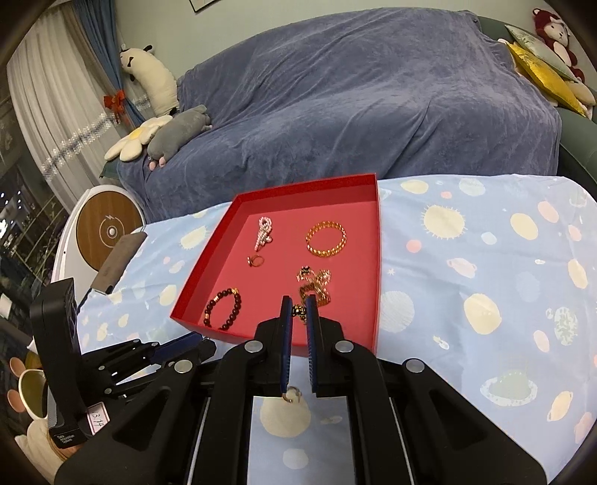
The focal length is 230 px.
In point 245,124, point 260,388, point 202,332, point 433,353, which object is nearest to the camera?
point 260,388

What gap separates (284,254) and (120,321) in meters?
0.366

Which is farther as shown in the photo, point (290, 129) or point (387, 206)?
point (290, 129)

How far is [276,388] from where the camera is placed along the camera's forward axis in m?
0.066

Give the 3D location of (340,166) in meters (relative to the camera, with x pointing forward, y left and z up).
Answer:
(0.765, -0.145, 0.264)

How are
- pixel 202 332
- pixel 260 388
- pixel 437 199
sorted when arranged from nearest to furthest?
pixel 260 388 → pixel 202 332 → pixel 437 199

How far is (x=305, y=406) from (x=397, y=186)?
0.343 m

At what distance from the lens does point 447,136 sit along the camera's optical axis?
594 mm

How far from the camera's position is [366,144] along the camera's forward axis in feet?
2.302

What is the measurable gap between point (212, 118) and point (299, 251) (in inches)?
52.31

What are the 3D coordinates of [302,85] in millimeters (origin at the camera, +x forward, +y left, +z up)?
(929, -18, 764)

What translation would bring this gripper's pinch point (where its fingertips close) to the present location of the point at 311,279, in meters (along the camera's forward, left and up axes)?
(0.150, -0.014, -0.009)

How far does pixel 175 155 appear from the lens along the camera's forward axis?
40.80 inches

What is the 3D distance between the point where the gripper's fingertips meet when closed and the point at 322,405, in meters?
0.126

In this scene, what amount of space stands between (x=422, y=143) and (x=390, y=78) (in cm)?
44.1

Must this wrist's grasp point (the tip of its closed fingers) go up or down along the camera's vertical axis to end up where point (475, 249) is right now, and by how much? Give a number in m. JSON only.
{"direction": "up", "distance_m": 0.028}

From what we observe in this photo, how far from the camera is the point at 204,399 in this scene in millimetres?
63

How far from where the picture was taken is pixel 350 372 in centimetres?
6.7

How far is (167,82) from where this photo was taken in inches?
49.04

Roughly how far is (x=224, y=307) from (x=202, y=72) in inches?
63.63

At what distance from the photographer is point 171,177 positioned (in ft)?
3.230

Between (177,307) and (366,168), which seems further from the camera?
(366,168)

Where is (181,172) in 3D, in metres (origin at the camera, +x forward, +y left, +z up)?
(0.956, 0.556, 0.332)

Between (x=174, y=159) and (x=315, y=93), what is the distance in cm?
77.9

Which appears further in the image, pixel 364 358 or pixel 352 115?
pixel 352 115

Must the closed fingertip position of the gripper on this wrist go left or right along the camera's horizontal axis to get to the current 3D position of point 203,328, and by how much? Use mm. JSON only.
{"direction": "left", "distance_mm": 106}

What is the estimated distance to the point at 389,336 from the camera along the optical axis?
0.203 metres
